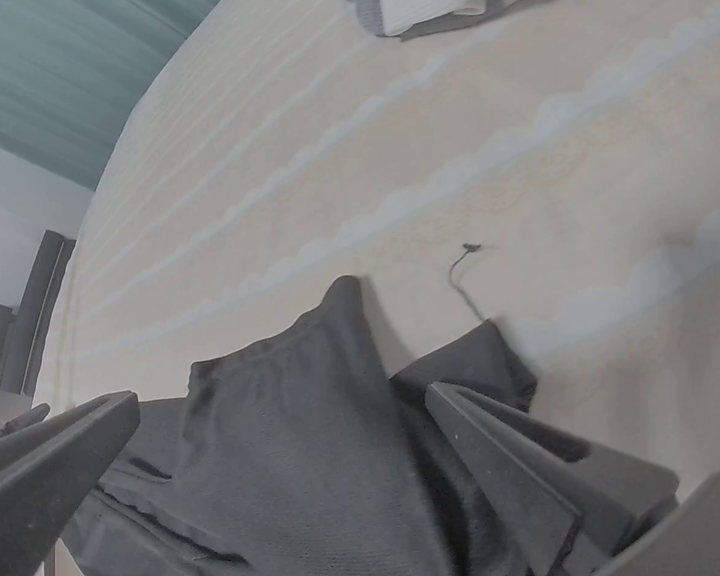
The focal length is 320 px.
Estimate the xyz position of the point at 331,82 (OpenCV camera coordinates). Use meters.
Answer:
(-0.015, -0.157, 0.213)

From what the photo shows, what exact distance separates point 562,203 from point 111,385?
44.6 cm

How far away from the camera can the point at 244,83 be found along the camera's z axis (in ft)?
1.038

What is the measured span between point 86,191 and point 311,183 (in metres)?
2.731

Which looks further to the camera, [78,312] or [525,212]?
[78,312]

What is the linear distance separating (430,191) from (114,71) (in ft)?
6.240

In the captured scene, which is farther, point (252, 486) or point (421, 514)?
point (252, 486)

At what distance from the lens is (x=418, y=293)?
14.1cm

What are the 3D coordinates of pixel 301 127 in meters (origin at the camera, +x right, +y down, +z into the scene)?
(-0.041, -0.122, 0.219)

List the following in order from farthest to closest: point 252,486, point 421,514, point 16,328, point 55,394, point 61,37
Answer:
point 16,328 → point 61,37 → point 55,394 → point 252,486 → point 421,514

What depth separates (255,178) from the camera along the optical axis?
9.21 inches

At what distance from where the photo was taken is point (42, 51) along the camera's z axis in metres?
0.788

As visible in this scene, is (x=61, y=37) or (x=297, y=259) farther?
(x=61, y=37)

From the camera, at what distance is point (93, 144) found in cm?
147.1

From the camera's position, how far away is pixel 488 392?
106 millimetres

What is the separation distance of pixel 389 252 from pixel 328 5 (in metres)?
0.298

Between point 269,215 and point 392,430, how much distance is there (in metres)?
0.159

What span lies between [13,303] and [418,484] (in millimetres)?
2618

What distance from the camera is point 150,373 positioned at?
0.828 feet

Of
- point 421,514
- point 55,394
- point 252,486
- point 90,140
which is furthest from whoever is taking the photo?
point 90,140

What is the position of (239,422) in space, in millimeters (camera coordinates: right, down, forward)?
(-65, 80, 169)

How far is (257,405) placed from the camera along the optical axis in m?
0.166

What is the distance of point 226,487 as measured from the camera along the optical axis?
160mm
